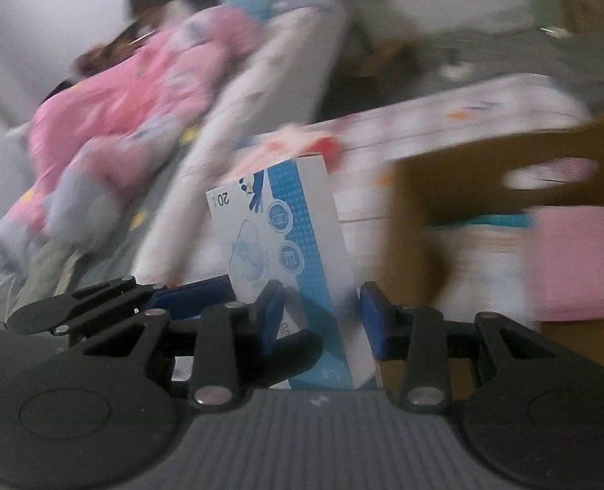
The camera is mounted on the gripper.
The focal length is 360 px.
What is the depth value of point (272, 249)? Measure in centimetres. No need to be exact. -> 14
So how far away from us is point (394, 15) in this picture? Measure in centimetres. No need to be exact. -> 146
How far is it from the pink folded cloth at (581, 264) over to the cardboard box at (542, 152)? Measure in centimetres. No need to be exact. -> 10
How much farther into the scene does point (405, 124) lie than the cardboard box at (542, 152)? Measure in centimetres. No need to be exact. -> 27
